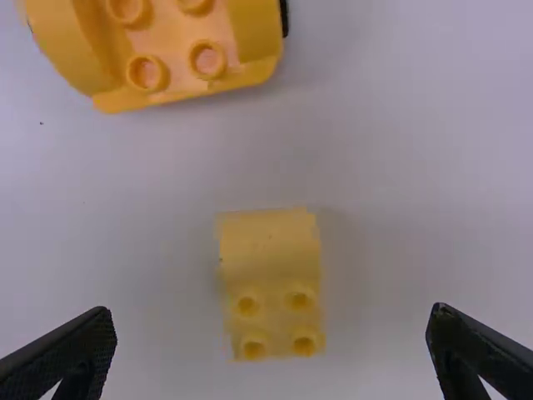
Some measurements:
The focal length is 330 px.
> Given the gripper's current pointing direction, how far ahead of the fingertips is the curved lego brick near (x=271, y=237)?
Still 15 millimeters.
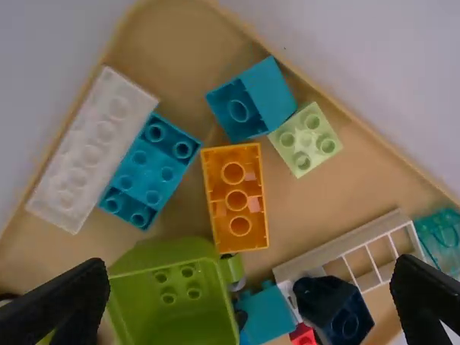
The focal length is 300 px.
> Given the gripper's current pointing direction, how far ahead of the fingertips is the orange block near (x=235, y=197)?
Still 78 millimeters.
